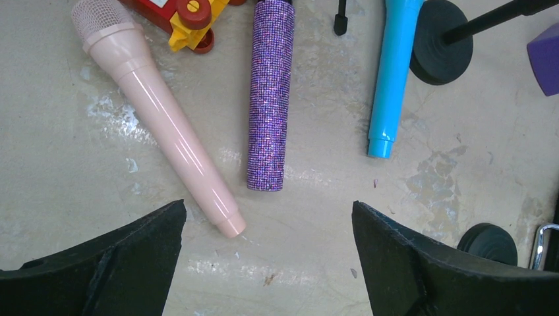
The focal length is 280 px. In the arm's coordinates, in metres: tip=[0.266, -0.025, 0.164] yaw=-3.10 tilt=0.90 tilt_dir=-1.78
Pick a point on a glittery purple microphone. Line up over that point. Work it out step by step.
Glittery purple microphone: at (264, 128)
Spot straight below the gripper: (229, 186)
Error right in the picture ≈ 0.028 m
Error up in the picture ≈ 0.057 m
Picture right, in the arm's axes = (cos(yaw), sin(yaw)) = (cos(-3.10), sin(-3.10)) = (-0.999, -0.042)
Picture up, in the arm's axes = (-sin(yaw), cos(yaw)) = (0.042, -0.999)
Move = error right × picture right + error up × picture up = 0.028 × (-0.999, -0.042) + 0.057 × (0.042, -0.999) = (-0.026, -0.058) m
Target = tip + move = (0.266, -0.025) + (-0.026, -0.058) = (0.240, -0.083) m
Length of the move = √((-0.026)² + (-0.058)²) = 0.064 m
Lined up before moving (within 0.02 m)? 0.064 ≥ 0.02, so no
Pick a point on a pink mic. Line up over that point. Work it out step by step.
Pink mic: at (109, 32)
Spot straight below the gripper: (229, 186)
Error right in the picture ≈ -0.100 m
Error up in the picture ≈ 0.122 m
Picture right, in the arm's axes = (cos(yaw), sin(yaw)) = (cos(-3.10), sin(-3.10)) = (-0.999, -0.042)
Picture up, in the arm's axes = (-sin(yaw), cos(yaw)) = (0.042, -0.999)
Move = error right × picture right + error up × picture up = -0.100 × (-0.999, -0.042) + 0.122 × (0.042, -0.999) = (0.105, -0.118) m
Target = tip + move = (0.266, -0.025) + (0.105, -0.118) = (0.371, -0.143) m
Length of the move = √(0.105² + (-0.118)²) = 0.158 m
Lined up before moving (within 0.02 m)? 0.158 ≥ 0.02, so no
